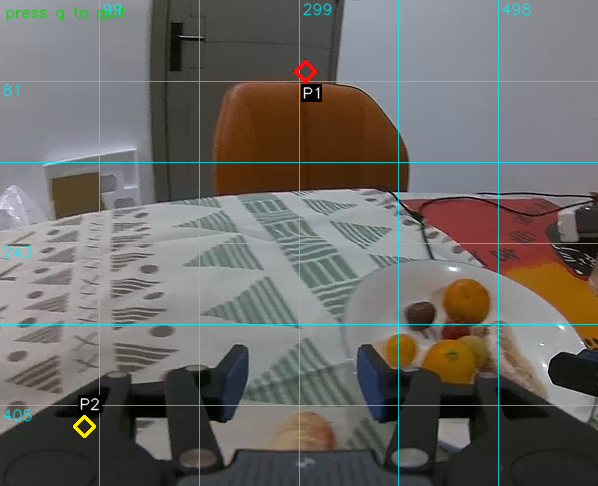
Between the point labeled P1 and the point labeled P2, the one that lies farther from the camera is the point labeled P1.
